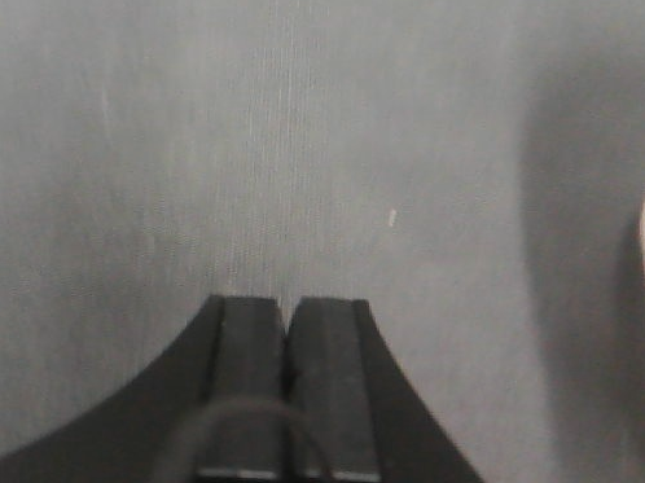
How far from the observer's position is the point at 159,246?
0.959 feet

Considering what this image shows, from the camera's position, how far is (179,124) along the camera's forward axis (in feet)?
1.03

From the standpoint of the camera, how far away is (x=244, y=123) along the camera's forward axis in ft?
1.05

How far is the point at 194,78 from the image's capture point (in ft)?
1.07

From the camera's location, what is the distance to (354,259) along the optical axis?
0.30m

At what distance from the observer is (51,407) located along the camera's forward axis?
262mm

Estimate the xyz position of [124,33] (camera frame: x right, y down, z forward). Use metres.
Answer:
(-0.106, -0.112, 0.330)

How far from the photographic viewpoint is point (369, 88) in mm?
334

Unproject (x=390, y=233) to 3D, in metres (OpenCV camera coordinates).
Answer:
(0.032, -0.004, 0.304)

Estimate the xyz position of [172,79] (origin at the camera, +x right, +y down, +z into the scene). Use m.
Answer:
(-0.078, -0.084, 0.323)

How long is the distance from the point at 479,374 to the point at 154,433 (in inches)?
9.06

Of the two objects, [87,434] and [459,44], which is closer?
[87,434]

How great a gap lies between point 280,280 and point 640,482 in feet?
0.55

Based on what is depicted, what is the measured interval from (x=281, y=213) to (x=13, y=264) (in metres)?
0.12

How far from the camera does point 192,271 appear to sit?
0.949ft

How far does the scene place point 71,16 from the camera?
0.33 meters

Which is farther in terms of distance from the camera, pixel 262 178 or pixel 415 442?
pixel 262 178

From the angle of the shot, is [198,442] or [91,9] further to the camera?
[91,9]

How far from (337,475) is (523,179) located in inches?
10.67

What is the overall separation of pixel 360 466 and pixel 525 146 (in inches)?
11.07

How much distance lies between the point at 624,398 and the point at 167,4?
293 mm
